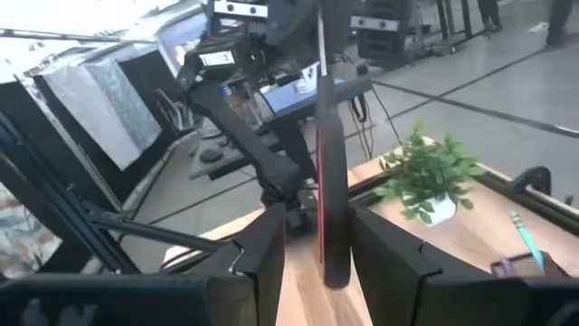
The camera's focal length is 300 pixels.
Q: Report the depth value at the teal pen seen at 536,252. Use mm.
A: 308 millimetres
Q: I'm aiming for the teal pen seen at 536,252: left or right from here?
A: right
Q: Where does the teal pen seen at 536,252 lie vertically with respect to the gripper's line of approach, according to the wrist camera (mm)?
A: 140 millimetres down
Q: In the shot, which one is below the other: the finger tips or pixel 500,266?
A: pixel 500,266
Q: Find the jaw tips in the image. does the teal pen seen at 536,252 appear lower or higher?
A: lower
